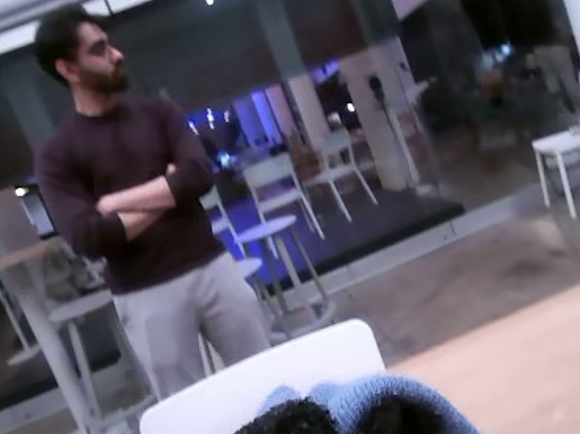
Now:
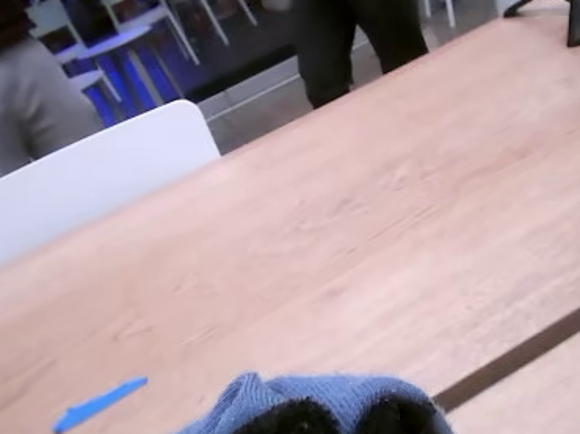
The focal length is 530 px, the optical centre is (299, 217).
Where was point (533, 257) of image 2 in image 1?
out of view
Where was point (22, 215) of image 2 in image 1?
[226, 407]
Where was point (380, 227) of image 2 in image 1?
out of view
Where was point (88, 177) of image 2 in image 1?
[278, 379]
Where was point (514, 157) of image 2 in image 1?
out of view
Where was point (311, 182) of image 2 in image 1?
[474, 412]
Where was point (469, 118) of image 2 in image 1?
out of view
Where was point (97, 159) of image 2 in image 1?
[286, 364]
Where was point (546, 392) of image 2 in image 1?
out of view
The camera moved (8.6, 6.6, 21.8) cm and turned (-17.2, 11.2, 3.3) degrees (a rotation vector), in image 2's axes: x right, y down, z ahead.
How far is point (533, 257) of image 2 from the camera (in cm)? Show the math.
Same point in image 1: out of view, so can't triangulate
Depth ≈ 37.1 cm
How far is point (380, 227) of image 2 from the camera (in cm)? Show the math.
Same point in image 1: out of view, so can't triangulate
Depth ≈ 47.8 cm
